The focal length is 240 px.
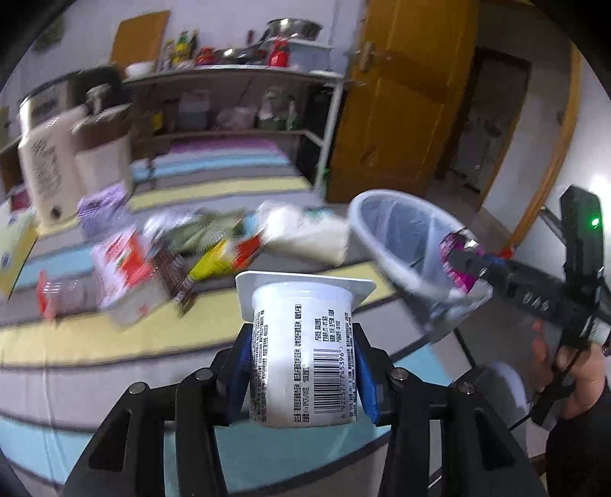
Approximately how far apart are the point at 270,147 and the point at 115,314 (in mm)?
1092

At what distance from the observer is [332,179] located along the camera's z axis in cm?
124.7

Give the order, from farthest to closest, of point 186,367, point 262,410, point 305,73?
1. point 305,73
2. point 186,367
3. point 262,410

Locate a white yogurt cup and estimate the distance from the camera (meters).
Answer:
(302, 344), 0.088 meters

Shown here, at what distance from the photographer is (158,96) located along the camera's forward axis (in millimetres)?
748

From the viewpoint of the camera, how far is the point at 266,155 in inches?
16.74

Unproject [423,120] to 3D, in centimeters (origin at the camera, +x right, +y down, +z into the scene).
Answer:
(72.6, -88.5, 107.5)

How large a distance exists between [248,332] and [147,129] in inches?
11.67

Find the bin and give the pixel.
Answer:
(367, 222)

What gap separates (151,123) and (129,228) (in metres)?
0.17

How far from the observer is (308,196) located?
1.075 ft

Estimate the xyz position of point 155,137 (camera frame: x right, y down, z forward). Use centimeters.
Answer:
(-73.7, -65.0, 86.9)

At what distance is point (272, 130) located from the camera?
42.13 inches

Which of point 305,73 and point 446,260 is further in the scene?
point 305,73

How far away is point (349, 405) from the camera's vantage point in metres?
0.08

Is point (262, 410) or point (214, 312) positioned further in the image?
point (214, 312)

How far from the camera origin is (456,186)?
2.52 metres

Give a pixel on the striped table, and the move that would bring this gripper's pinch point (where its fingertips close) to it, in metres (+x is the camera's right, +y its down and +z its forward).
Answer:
(115, 344), offset (-0.143, 0.024, -0.001)

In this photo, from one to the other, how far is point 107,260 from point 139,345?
7.4cm

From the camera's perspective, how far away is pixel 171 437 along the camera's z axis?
9.8 centimetres
